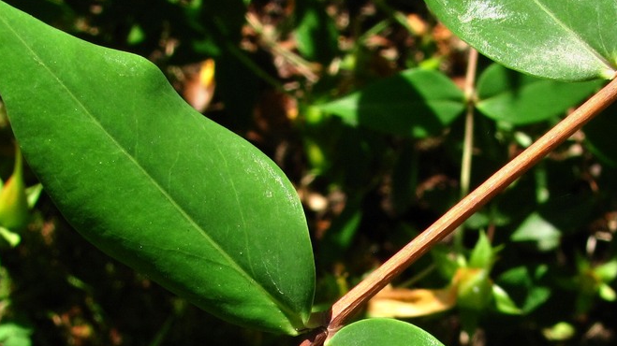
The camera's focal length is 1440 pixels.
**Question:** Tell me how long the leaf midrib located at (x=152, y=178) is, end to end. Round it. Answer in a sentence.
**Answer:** Based on the photo, the length of the leaf midrib located at (x=152, y=178) is estimated at 2 in.

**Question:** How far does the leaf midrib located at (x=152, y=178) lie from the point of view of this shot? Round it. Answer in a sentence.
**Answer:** The range from the camera to the leaf midrib located at (x=152, y=178) is 7 in.

